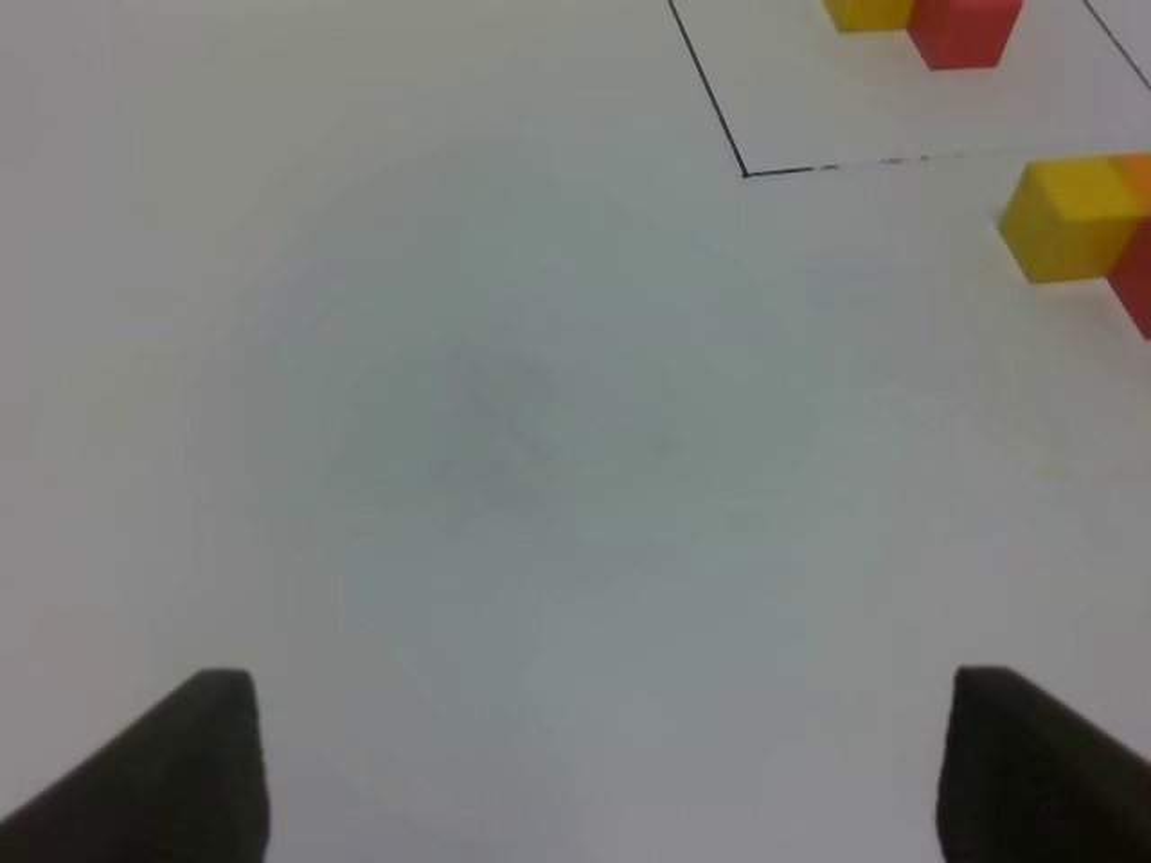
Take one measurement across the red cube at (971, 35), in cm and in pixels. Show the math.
Actual span ~ 5.2 cm
Edge pixels: (910, 35), (1009, 35)
Span in the image = 1009 - 910 = 99 px
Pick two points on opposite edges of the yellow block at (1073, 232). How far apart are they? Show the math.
Actual span ~ 5.3 cm
Edge pixels: (1066, 161), (1078, 279)
Span in the image = sqrt((1078 - 1066)**2 + (279 - 161)**2) = 119 px
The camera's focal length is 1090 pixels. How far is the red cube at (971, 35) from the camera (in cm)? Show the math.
Distance = focal length * actual span / span in the image = 1090 * 5.2 / 99 = 57.3 cm
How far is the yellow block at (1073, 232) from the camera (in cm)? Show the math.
Distance = focal length * actual span / span in the image = 1090 * 5.3 / 119 = 48.5 cm
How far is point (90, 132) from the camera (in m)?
0.547
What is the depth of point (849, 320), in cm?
48.8
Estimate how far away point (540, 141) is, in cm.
55.6
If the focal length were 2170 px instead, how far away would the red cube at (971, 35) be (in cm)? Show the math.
Distance = focal length * actual span / span in the image = 2170 * 5.2 / 99 = 114.0 cm
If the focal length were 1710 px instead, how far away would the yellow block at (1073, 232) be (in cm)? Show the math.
Distance = focal length * actual span / span in the image = 1710 * 5.3 / 119 = 76.2 cm
